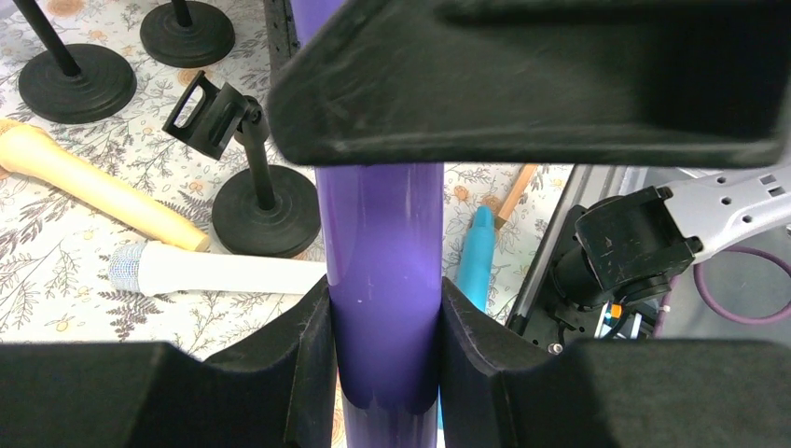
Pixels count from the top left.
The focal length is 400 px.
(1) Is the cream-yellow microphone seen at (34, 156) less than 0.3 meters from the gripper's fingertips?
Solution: No.
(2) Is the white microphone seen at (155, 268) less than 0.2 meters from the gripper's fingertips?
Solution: No.
